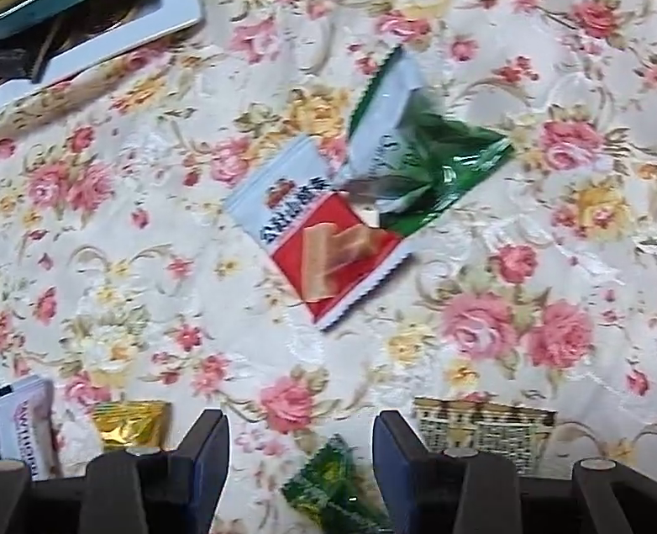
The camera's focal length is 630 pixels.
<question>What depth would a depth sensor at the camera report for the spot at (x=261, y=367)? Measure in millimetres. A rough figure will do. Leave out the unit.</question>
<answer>254</answer>
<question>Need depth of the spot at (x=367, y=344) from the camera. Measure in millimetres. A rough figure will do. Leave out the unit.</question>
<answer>245</answer>
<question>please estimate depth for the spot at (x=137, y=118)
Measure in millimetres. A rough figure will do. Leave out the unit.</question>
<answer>303</answer>
